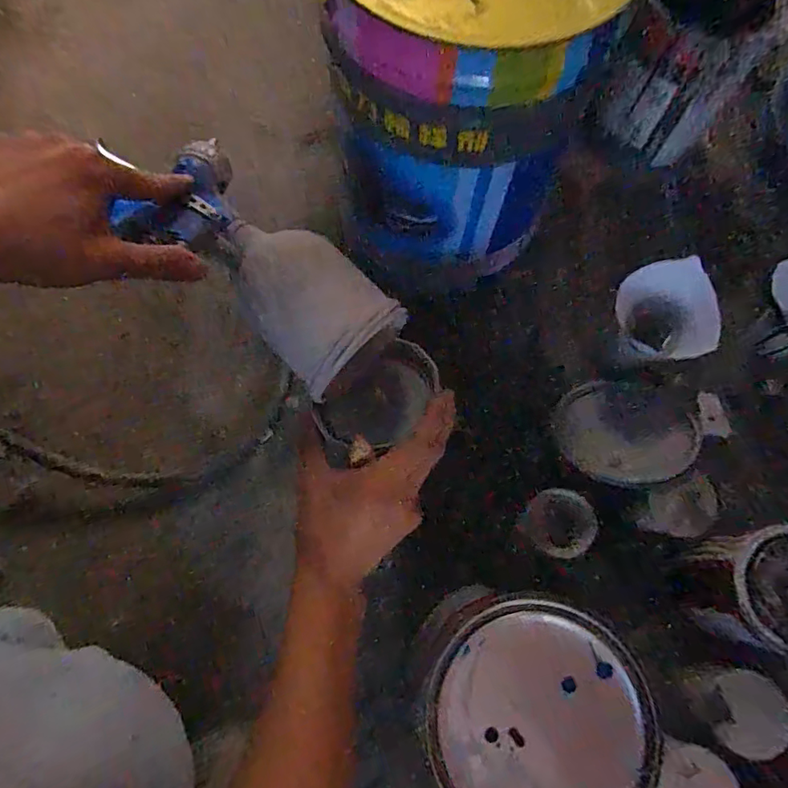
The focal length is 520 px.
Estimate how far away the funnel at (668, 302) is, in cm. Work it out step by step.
Endpoints: (614, 309), (719, 309)
Real size ≈ 11.8 cm
Size in pixels = 719 - 614 = 105 px
Depth = focal length · real size / size in pixels = 520 · 11.8 / 105 = 58.4 cm
